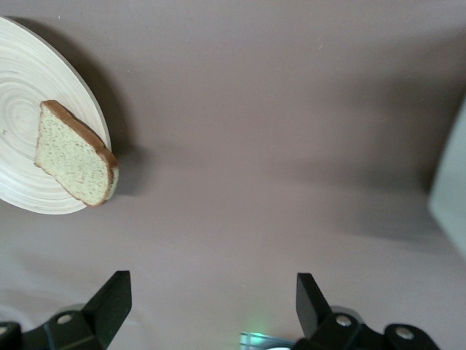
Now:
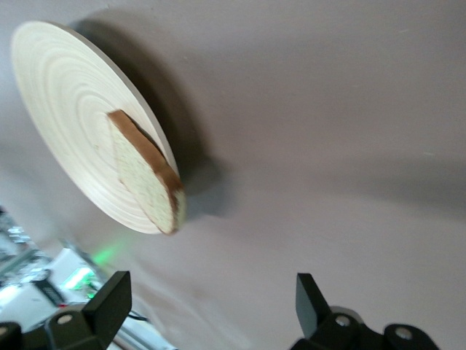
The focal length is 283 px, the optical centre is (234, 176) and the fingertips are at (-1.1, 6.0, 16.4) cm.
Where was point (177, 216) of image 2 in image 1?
[111, 188]
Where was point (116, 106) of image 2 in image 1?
[48, 96]
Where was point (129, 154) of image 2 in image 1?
[63, 138]
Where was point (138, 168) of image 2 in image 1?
[74, 149]
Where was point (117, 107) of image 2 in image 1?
[50, 97]
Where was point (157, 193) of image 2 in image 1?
[94, 170]
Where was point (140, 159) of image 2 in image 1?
[79, 141]
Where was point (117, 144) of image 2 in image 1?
[46, 129]
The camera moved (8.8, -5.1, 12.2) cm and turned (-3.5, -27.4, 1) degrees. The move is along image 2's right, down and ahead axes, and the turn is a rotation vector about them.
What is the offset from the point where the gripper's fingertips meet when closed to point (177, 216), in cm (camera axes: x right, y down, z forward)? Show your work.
Same point in image 1: (111, 188)
Lens distortion: small
Corrected for the turn = (111, 188) rotated by (3.5, 27.4, -1) degrees = (253, 171)
Disparity in x = 253 - 177 = 76 px
Pixels from centre = 253 - 234 = 19 px
Depth = (focal length * move right - pixels from centre * move ahead) / disparity = (283 * 8.8 - 19 * 12.2) / 76 = (2490.4 - 231.8) / 76 = 2258.6 / 76 = 29.7 cm
Right of the camera = (x - centre x) * depth / focal length = (177 - 234) * 29.7 / 283 = -6.0 cm
Down from the camera = (y - centre y) * depth / focal length = (216 - 176) * 29.7 / 283 = 4.2 cm
Offset = (right, down, depth) - fingertips = (-6.0, 4.2, 29.7) - (-1.1, 6.0, 16.4) = (-4.9, -1.8, 13.3) cm
Would the fingertips close on that exact spot? no
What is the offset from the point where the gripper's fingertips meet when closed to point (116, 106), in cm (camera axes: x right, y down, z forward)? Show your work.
Same point in image 1: (48, 96)
Lens distortion: small
Corrected for the turn = (48, 96) rotated by (3.5, 27.4, -1) degrees = (202, 93)
Disparity in x = 202 - 116 = 86 px
Pixels from centre = 202 - 234 = -32 px
Depth = (focal length * move right - pixels from centre * move ahead) / disparity = (283 * 8.8 - (-32) * 12.2) / 86 = (2490.4 - (-390.4)) / 86 = 2880.8 / 86 = 33.5 cm
Right of the camera: about -14.2 cm
Down from the camera: about -8.3 cm
Offset = (right, down, depth) - fingertips = (-14.2, -8.3, 33.5) - (-1.1, 6.0, 16.4) = (-13.1, -14.3, 17.1) cm
Would the fingertips close on that exact spot? no
